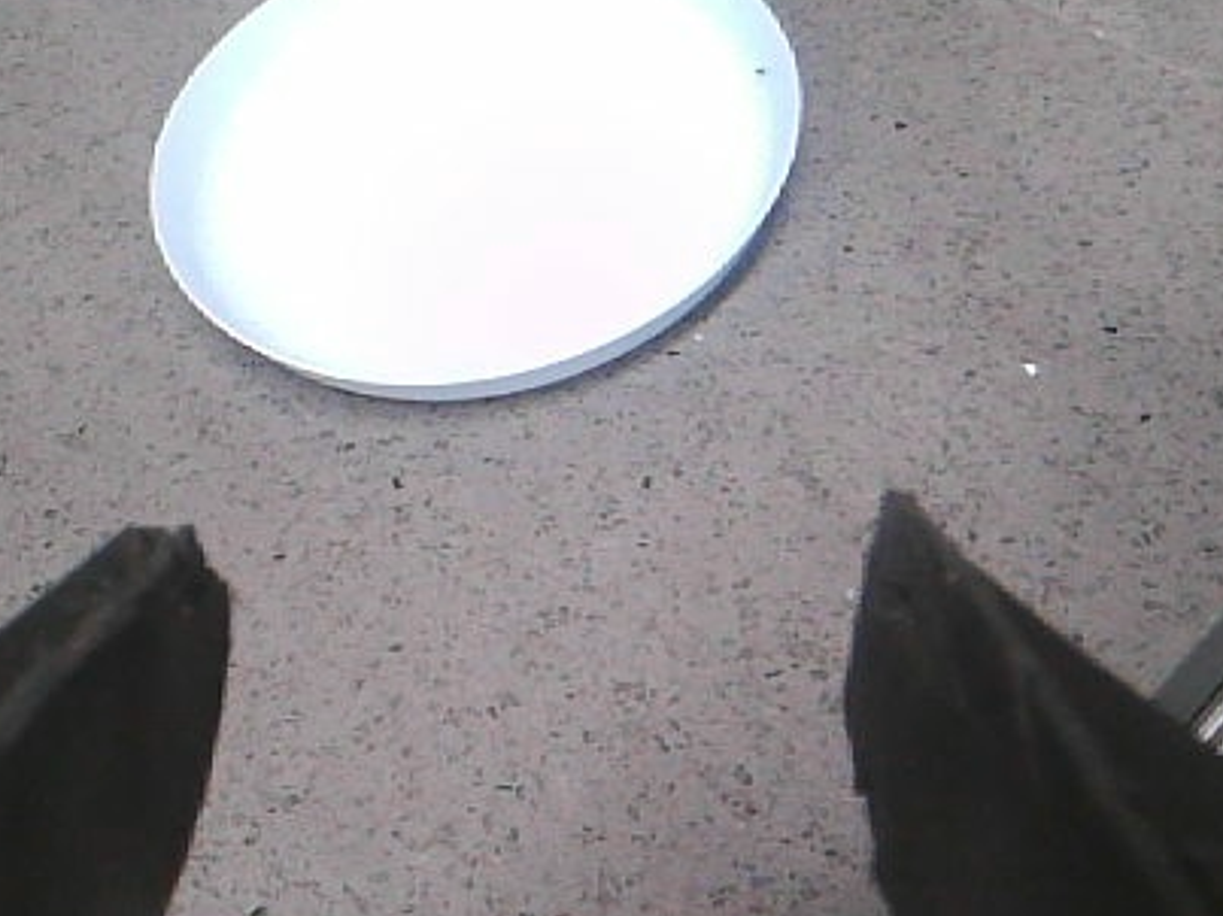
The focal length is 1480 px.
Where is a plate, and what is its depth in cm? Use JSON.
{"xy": [496, 141], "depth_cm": 43.1}
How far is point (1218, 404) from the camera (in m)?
0.343
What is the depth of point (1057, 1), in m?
0.435
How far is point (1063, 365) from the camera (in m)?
0.355
